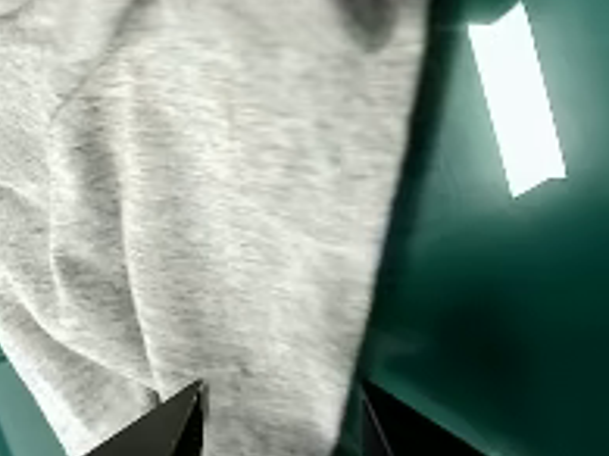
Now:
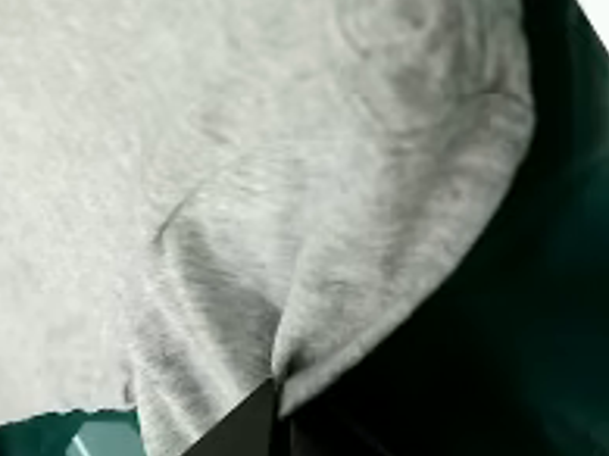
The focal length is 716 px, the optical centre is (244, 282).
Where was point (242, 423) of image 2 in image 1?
on the gripper
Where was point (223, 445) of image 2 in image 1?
on the gripper
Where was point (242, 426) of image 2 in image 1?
on the gripper
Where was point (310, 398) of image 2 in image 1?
on the gripper
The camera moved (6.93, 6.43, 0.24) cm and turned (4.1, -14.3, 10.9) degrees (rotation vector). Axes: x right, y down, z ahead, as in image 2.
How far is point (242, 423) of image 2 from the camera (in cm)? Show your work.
Same point in image 1: it moves with the camera, so can't triangulate
Depth ≈ 13.7 cm
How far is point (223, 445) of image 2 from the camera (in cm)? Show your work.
Same point in image 1: it moves with the camera, so can't triangulate
Depth ≈ 12.8 cm
